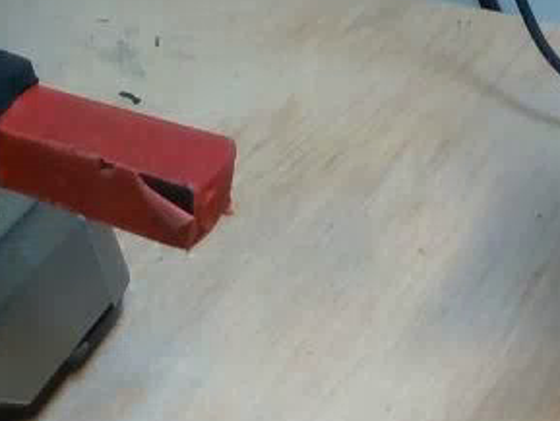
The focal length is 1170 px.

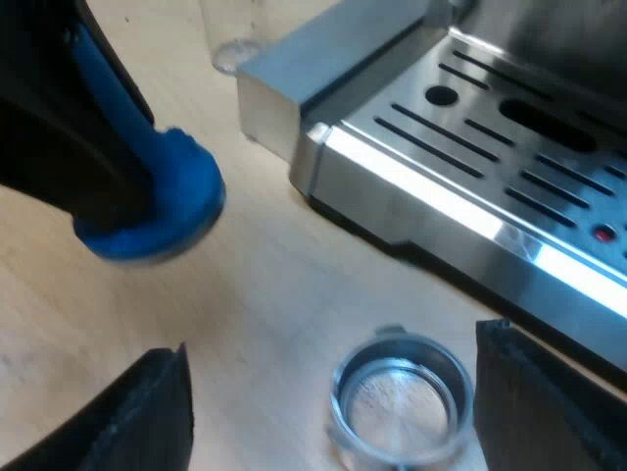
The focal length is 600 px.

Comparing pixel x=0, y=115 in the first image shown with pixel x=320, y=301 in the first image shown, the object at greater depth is pixel x=320, y=301 in the first image shown.
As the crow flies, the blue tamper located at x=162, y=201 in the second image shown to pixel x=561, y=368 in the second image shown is 5.1 inches.
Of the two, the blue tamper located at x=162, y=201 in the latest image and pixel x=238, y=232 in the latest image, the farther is pixel x=238, y=232 in the latest image.
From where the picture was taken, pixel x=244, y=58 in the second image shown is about 16.4 inches away.
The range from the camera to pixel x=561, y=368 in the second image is 3.7 inches.
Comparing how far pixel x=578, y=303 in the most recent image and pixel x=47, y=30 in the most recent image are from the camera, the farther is pixel x=578, y=303 in the most recent image.
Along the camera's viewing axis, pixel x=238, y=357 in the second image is 11.6 inches out.
